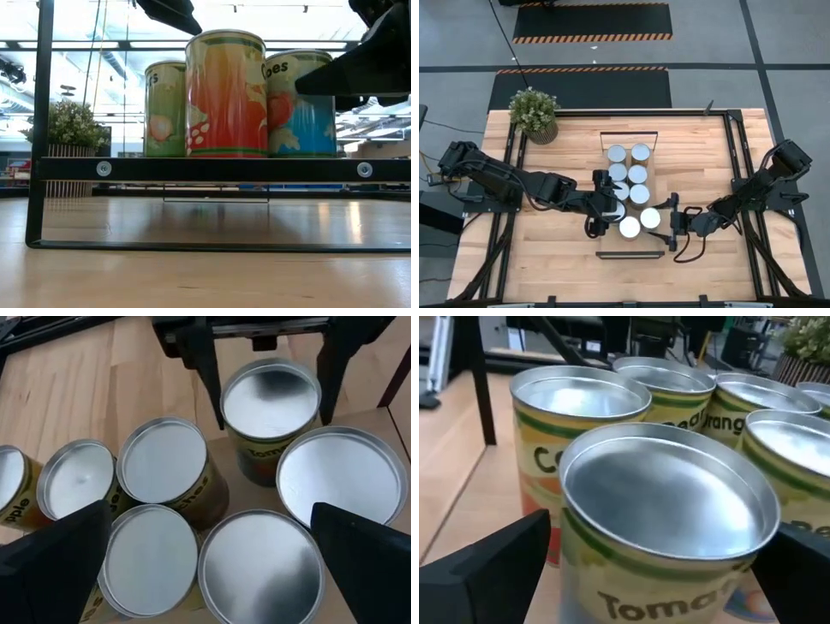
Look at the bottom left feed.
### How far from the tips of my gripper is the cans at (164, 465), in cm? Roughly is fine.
The cans at (164, 465) is 10 centimeters away.

